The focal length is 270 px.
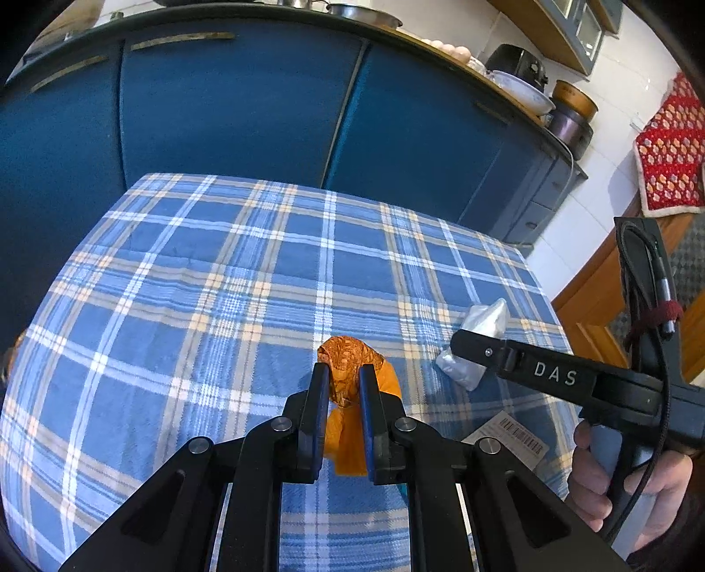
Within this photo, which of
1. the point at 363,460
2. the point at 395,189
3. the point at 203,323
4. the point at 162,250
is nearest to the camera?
the point at 363,460

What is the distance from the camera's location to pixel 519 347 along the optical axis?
4.02 inches

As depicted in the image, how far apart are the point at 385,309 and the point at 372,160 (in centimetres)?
40.0

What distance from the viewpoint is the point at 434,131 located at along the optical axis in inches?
18.59

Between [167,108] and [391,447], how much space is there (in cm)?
46.4

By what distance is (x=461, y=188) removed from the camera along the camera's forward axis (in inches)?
25.57

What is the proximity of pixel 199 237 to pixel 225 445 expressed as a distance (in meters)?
0.195

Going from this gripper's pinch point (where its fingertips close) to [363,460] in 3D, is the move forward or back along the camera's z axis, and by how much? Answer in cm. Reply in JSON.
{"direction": "back", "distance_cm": 3.5}

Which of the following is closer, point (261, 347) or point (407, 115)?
point (261, 347)

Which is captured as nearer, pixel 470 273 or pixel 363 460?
pixel 363 460

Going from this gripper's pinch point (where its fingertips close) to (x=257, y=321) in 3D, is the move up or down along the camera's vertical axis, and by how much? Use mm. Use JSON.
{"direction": "up", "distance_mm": 21}

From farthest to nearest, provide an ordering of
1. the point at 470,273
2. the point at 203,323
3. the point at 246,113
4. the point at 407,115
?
1. the point at 407,115
2. the point at 246,113
3. the point at 470,273
4. the point at 203,323

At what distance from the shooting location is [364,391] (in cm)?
9.8

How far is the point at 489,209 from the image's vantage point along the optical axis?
0.777 meters

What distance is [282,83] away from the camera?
12.03 inches

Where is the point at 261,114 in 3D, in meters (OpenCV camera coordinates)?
(-0.133, -0.293, 0.336)

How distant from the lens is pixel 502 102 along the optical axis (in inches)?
17.22

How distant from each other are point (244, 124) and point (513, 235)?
3.588 ft

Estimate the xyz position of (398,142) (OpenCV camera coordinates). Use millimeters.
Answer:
(105, -320, 471)

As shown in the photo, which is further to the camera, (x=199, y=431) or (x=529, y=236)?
(x=529, y=236)

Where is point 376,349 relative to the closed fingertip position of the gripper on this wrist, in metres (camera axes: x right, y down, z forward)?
(0.021, -0.002, 0.055)

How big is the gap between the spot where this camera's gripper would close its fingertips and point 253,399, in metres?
0.057

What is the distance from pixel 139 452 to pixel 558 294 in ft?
5.182

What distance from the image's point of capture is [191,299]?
169mm

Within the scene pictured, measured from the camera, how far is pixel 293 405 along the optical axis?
89mm

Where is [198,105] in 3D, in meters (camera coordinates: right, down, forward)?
(-0.217, -0.289, 0.278)

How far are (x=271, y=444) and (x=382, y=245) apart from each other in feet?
0.745
